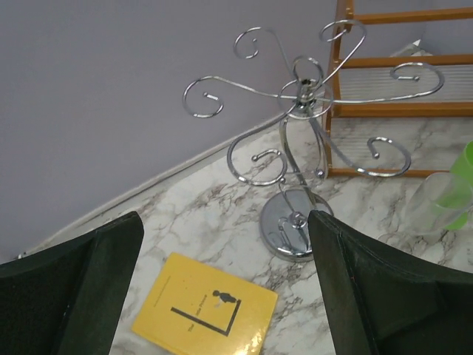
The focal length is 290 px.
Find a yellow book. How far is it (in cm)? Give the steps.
Location: (199, 310)
Endpoints: (149, 292), (263, 338)
Apparent span = √((263 − 149)² + (338 − 292)²) = 123 px
True span ≈ 21.4 cm
Depth = focal length × true span ÷ apparent span = 290 × 21.4 ÷ 123 = 50.5 cm
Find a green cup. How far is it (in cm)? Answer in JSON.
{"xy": [462, 168], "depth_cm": 42.3}
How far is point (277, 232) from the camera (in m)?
0.544
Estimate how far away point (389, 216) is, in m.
0.552
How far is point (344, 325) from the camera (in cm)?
10.2
